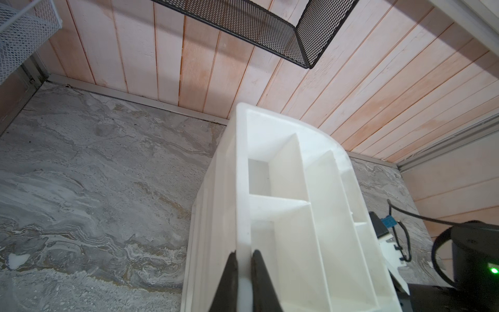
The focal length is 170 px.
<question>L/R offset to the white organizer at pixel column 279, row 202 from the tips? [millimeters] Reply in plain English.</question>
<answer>The side offset from the fingertips to the white organizer at pixel column 279, row 202 works out to 31 mm right.</answer>
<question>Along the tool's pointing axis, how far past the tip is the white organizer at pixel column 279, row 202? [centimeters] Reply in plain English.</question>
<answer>For the fingertips to be even with the white organizer at pixel column 279, row 202, the arm must advance 6.1 cm.</answer>
